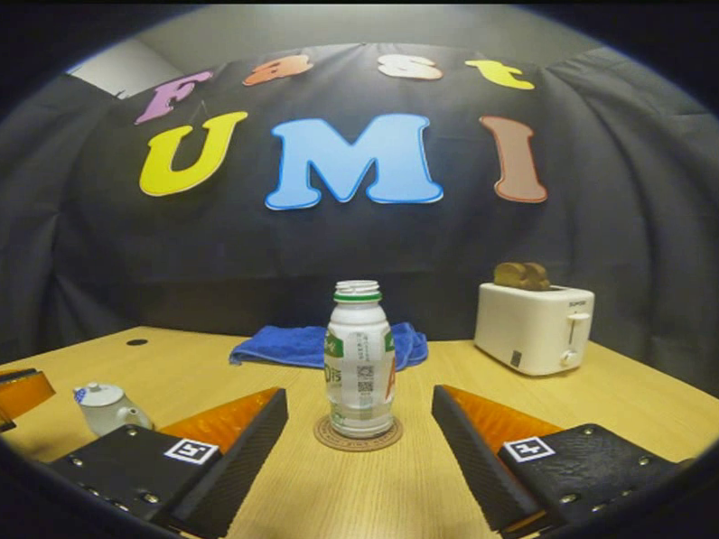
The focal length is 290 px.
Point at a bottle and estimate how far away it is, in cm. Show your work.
Location: (359, 336)
Opposite edges: (324, 359), (395, 359)
Size in pixels = 395 − 324 = 71 px
Real size ≈ 6.0 cm
Distance from the camera = focal length × real size ÷ size in pixels = 290 × 6.0 ÷ 71 = 24.5 cm
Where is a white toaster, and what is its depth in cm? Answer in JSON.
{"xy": [535, 322], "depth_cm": 35.1}
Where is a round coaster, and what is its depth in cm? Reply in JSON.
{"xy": [339, 441], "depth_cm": 24.1}
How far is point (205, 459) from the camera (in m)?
0.066
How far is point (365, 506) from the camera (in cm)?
15.0
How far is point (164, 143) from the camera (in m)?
0.533
